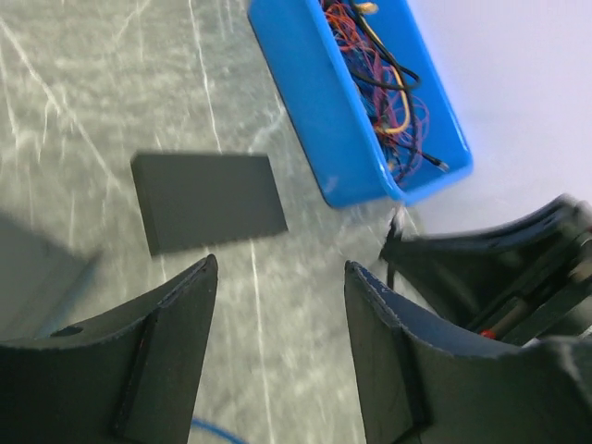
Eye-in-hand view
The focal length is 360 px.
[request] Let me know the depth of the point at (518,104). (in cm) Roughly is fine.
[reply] 58
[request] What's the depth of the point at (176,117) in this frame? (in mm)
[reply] 405
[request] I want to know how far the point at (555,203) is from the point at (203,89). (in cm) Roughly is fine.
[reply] 38
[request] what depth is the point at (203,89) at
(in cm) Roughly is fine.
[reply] 44
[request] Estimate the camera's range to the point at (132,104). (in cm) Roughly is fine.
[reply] 37
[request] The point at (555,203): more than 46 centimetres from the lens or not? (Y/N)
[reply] N
